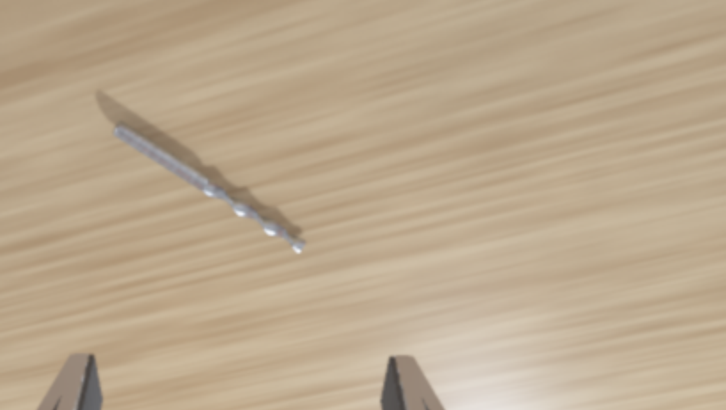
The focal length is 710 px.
- distance from camera to the point at <719, 100>: 8.9 inches
- camera-to-point at <307, 48> distance: 7.8 inches
- depth at the point at <448, 116>: 8.5 inches
